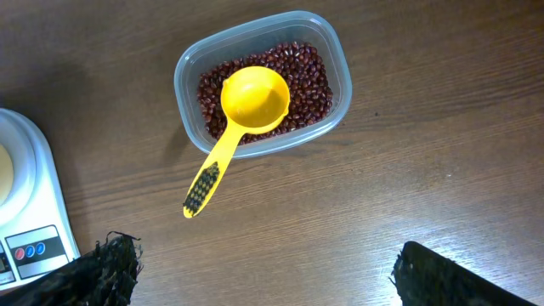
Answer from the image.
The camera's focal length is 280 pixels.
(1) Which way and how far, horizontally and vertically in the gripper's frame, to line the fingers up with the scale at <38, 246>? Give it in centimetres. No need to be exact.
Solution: left 28 centimetres; down 17 centimetres
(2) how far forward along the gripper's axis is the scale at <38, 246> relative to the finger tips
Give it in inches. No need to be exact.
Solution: approximately 7 inches
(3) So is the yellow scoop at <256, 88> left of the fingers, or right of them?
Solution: left
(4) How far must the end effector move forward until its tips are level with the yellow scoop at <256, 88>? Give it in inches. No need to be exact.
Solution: approximately 8 inches
